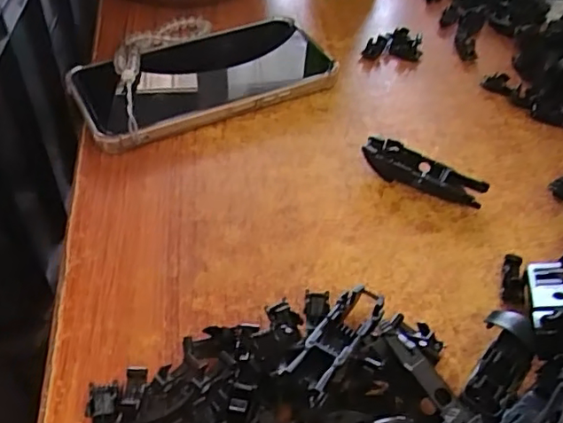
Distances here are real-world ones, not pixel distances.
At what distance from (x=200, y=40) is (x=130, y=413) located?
10.71 inches

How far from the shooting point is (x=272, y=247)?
1.015 ft

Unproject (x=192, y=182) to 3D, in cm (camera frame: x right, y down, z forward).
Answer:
(-5.2, -1.7, 34.3)

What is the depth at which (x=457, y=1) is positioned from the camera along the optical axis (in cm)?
47.4

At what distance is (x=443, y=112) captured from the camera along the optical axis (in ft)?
1.27

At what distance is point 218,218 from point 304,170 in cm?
6.2

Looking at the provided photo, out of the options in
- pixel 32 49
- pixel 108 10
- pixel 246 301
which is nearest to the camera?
pixel 246 301

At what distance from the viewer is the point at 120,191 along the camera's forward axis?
1.085ft

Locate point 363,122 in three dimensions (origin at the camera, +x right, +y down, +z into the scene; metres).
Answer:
(0.053, -0.057, 0.382)

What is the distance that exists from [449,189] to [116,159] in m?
0.19

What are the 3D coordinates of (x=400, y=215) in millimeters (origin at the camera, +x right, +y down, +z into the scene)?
(67, 2, 330)

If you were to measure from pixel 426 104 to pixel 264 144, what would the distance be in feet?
0.38

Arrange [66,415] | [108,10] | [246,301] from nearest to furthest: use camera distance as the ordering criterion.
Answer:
[66,415] → [246,301] → [108,10]

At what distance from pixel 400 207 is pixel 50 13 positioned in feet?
1.60

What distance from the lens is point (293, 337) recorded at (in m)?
0.26

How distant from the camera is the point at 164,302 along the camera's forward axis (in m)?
0.29

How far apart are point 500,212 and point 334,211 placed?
3.69 inches

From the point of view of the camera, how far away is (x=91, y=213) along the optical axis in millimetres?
318

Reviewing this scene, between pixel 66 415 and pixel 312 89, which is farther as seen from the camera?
pixel 312 89

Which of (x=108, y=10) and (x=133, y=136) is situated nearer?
(x=133, y=136)

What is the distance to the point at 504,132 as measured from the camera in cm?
37.9

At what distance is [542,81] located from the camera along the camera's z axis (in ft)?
1.32

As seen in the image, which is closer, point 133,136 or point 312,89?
point 133,136
